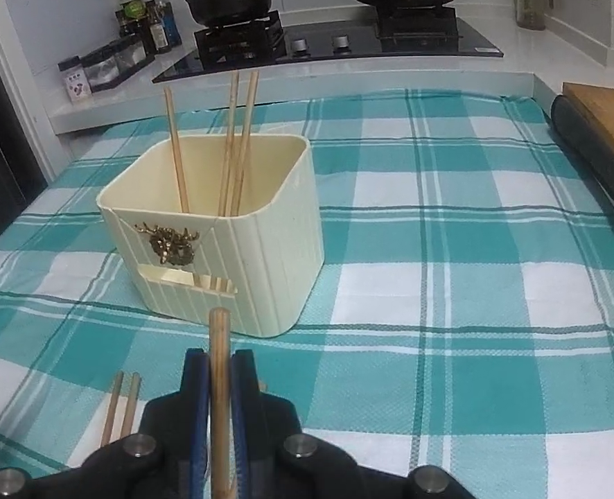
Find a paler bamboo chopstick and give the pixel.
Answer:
(219, 462)

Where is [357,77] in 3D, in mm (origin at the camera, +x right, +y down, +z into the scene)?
(98, -295, 697)

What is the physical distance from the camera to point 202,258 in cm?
30.1

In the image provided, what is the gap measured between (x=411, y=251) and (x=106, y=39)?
41.89 inches

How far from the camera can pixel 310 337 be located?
343mm

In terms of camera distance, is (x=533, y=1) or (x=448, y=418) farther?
(x=533, y=1)

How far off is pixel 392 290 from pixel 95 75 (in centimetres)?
87.6

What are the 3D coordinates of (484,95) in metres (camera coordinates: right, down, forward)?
(0.325, -0.263, 0.673)

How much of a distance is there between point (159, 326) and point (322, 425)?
0.585ft

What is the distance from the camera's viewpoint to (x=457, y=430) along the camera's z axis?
26.2 cm

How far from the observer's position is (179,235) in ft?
0.956

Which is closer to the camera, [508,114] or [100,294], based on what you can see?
[100,294]

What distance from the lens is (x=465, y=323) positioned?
333 millimetres

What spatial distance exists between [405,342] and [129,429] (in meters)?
0.223

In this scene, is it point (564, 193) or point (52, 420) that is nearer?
point (52, 420)

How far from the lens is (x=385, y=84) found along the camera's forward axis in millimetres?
697

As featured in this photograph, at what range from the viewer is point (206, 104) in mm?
764

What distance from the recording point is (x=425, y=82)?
684mm
